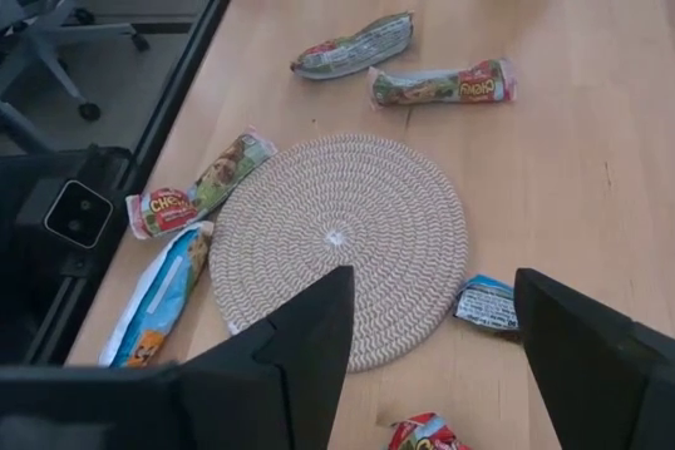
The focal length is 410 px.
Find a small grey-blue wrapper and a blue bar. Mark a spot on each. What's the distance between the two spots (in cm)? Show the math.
Small grey-blue wrapper: at (484, 303), depth ≈ 26.4 cm
Blue bar: at (161, 293), depth ≈ 29.2 cm
Offset across the image ≈ 22.6 cm
Depth offset = 29.2 - 26.4 = 2.8 cm
Total distance = sqrt(offset across the image^2 + depth offset^2) = sqrt(22.6^2 + 2.8^2) = 22.8 cm
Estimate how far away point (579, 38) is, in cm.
39.2
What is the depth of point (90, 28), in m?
1.747
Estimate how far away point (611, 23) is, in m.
0.397
